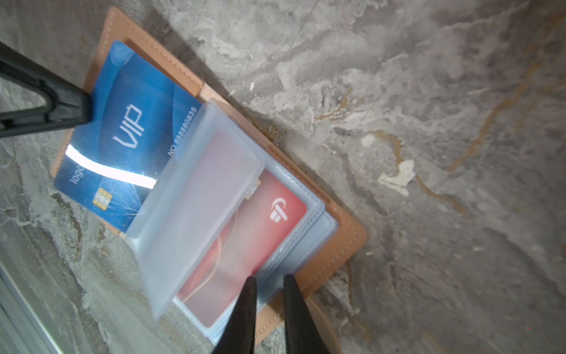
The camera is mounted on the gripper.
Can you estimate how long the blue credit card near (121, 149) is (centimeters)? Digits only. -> 8.3
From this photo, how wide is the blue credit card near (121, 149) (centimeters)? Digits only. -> 4.5
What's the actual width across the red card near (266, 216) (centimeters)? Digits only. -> 2.4
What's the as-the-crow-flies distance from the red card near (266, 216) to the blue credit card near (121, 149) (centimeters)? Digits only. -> 8.4
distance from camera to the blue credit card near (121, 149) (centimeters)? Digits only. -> 10.4
